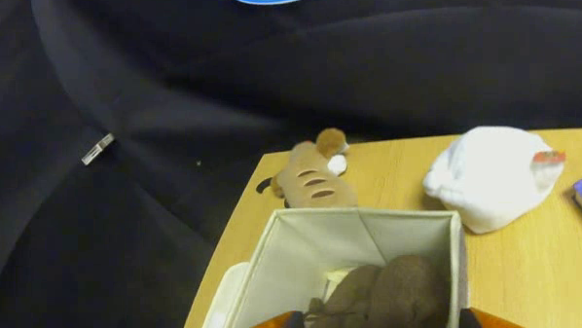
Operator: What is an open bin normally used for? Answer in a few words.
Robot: Storing or holding things
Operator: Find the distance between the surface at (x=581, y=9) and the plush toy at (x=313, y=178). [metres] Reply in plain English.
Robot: Looks like 0.601 meters.
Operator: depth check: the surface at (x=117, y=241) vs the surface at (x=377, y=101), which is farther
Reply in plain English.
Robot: The surface at (x=117, y=241), by depth.
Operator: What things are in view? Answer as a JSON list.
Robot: ["wooden tabletop", "open pale fabric-like box", "dark brown soft item", "tan bread-shaped plush toy", "small brown and white round items", "white soft item with an orange-red patch", "black cloth backdrop", "orange gripper tips"]
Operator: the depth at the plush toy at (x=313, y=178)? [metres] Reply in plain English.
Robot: It's roughly 0.528 meters from the lens.
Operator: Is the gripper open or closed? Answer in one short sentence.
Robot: The gripper is open.
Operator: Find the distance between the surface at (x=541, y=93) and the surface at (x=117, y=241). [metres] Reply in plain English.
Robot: Approximately 1.098 meters.
